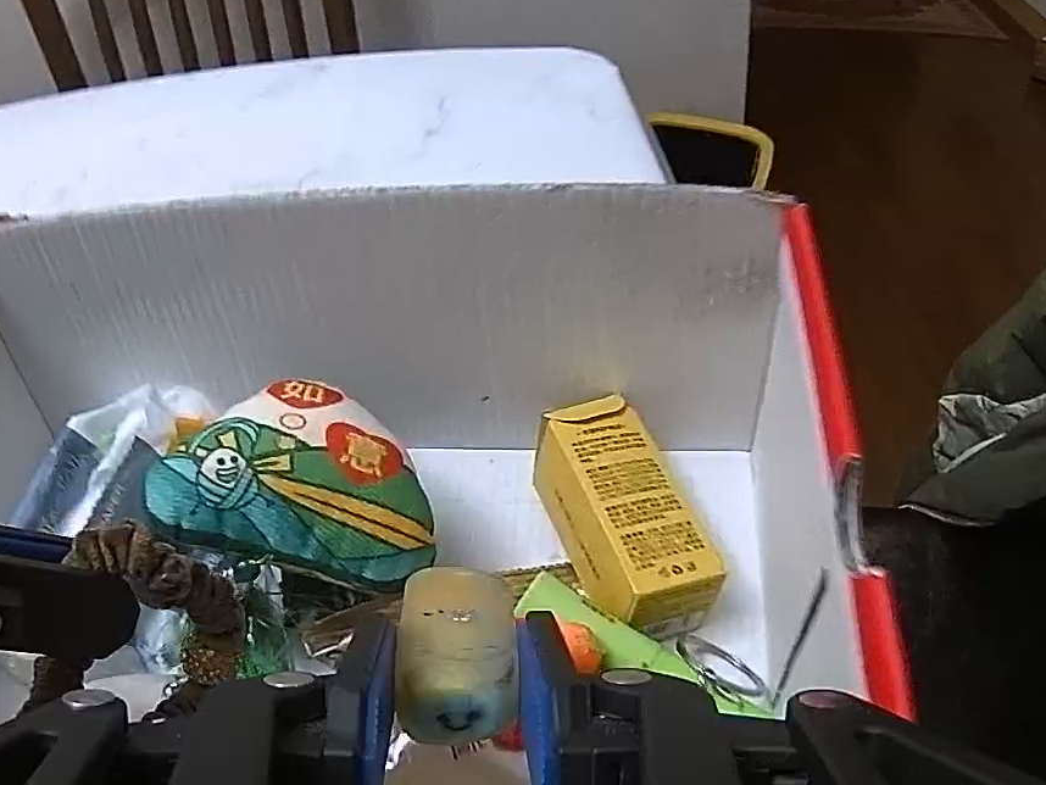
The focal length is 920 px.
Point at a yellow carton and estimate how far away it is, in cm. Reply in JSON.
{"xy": [628, 507], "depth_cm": 26.4}
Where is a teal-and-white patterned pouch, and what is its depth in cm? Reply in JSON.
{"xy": [287, 501], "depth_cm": 24.0}
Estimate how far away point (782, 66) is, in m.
2.01
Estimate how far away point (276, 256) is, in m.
0.28
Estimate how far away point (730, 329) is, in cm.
27.4
